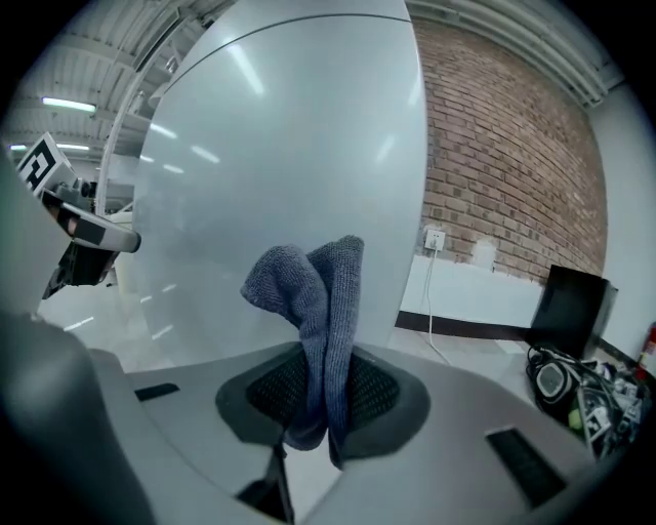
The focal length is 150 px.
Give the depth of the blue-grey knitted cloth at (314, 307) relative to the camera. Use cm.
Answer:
8.3 centimeters
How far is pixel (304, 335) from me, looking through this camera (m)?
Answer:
0.083 meters
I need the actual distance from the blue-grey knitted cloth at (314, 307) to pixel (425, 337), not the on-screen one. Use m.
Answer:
0.743 meters
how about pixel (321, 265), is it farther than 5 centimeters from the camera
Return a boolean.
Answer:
true
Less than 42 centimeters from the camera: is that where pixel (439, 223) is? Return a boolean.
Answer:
false
